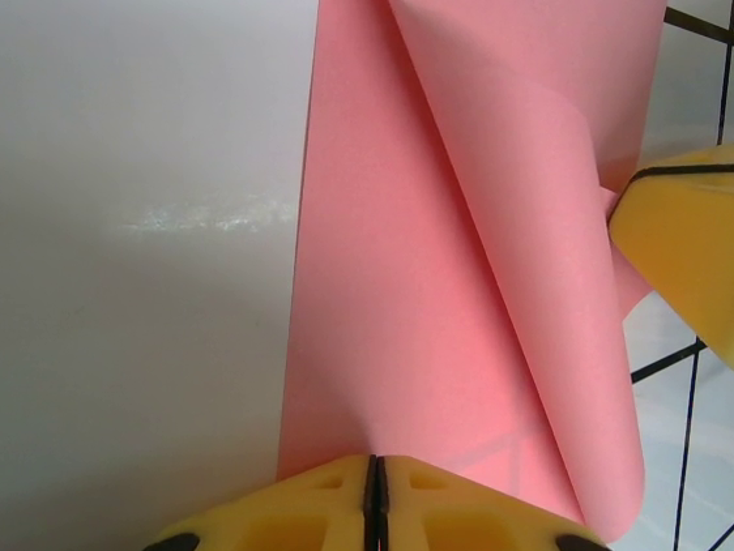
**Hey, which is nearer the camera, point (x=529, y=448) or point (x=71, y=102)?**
Point (x=71, y=102)

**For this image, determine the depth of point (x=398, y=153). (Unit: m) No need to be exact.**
0.09 meters

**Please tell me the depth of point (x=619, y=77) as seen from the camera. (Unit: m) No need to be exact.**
0.13 meters

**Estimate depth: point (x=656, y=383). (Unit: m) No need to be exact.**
0.16 meters

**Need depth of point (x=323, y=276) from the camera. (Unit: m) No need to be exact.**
0.08 meters

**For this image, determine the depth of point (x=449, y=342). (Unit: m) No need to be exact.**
0.10 meters

